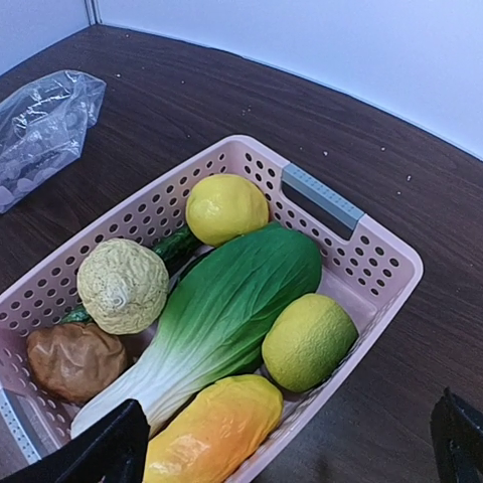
Operator: Does the basket at (372, 271) need to be pushed right or left to be horizontally centred in the photo?
Robot: Left
Operator: Is the lemon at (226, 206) to the left of the robot's fingers?
Robot: Yes
Operator: Quick one: in the image, is the green vegetable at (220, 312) right of the basket at (372, 271) or left of it?
Robot: Left
Operator: I need the image direction: is the lemon up or down from the green vegetable in this shot?
Robot: Up
